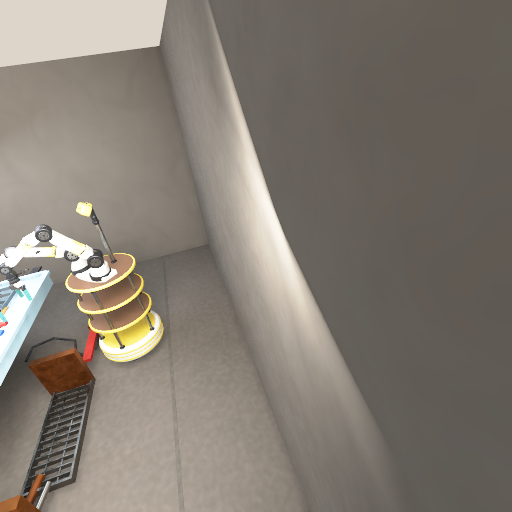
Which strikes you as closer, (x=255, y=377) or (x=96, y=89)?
(x=255, y=377)

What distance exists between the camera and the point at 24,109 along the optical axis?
334.4 centimetres

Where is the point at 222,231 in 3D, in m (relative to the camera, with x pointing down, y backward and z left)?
(-0.180, -2.209, 0.246)

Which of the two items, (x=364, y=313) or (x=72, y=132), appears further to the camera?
(x=72, y=132)

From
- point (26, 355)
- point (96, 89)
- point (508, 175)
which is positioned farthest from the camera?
point (96, 89)

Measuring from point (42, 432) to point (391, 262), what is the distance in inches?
116.80

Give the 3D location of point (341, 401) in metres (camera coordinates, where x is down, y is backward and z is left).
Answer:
(0.331, -0.685, -0.195)

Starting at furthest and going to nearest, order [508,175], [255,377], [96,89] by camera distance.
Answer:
1. [96,89]
2. [255,377]
3. [508,175]

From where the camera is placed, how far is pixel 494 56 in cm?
20.1

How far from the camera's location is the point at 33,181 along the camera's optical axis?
3683mm

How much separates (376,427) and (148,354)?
277.7 centimetres

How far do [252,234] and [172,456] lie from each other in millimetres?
1829

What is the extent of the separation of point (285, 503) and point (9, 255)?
2.568 meters

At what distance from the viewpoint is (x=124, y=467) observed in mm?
2066

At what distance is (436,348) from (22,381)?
11.999 feet

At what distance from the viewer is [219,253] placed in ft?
10.117

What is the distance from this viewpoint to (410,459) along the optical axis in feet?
1.489

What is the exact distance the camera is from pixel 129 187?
4.036 m

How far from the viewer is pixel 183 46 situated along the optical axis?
1589 mm

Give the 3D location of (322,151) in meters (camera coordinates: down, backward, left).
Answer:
(-0.160, -0.460, -0.102)

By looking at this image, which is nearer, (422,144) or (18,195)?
(422,144)

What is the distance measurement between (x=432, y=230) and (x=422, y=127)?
0.096m

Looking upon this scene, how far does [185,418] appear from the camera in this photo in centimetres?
231.0
